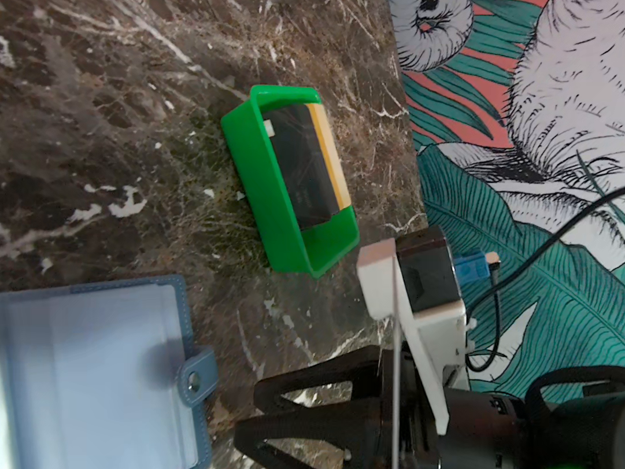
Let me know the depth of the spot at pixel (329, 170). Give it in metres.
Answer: 0.334
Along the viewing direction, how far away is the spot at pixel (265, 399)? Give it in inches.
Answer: 9.6
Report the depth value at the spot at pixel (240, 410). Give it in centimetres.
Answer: 27.1
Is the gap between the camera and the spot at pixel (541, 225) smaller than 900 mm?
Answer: Yes.
